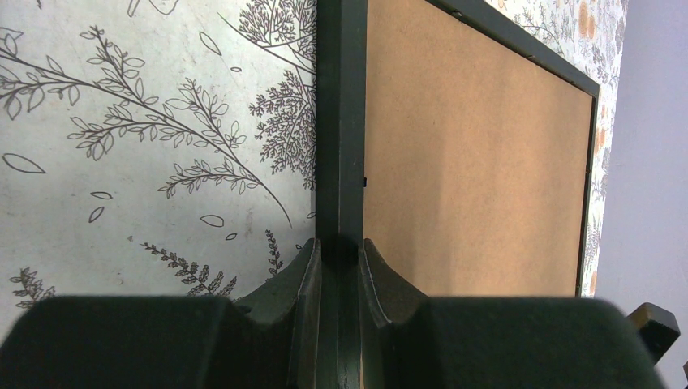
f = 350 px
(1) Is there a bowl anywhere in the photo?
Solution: No, there isn't one.
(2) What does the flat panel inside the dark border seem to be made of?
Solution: It looks like brown fiberboard or stiff cardboard.
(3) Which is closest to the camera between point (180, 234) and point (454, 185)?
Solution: point (180, 234)
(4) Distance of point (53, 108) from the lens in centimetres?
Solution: 8.9 centimetres
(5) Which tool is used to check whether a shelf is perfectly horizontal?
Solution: A spirit level.
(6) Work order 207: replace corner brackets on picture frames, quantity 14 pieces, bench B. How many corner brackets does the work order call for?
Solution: The work order calls for 14 pieces.
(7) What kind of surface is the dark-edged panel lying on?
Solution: It is lying on a pale surface printed with leafy branches and loose leaves.
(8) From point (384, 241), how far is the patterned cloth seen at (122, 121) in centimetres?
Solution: 12.2 centimetres
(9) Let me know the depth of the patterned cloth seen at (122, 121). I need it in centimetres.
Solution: 10.0 centimetres
